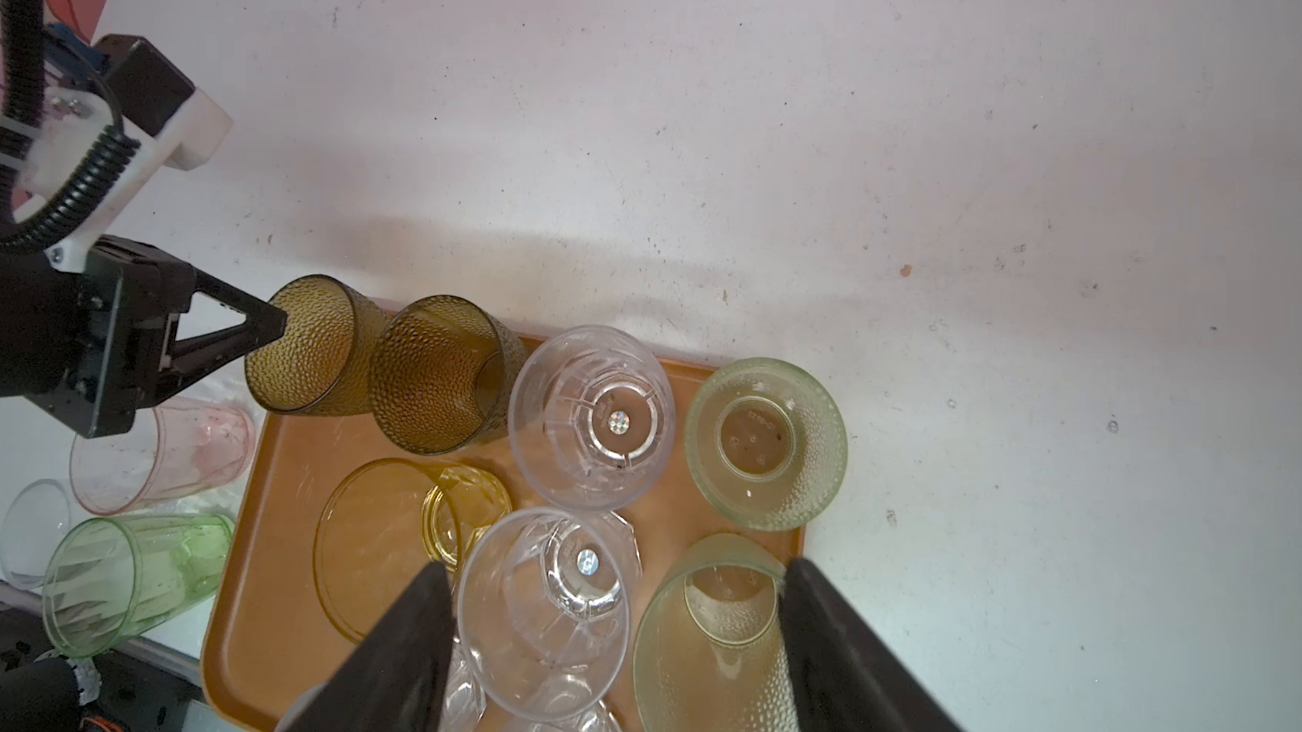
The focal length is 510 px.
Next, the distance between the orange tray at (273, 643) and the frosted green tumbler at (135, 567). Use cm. 10.1 cm
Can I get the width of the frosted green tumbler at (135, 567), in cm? 6.9 cm
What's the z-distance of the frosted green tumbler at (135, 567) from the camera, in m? 0.312 m
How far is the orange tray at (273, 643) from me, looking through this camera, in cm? 35.7 cm
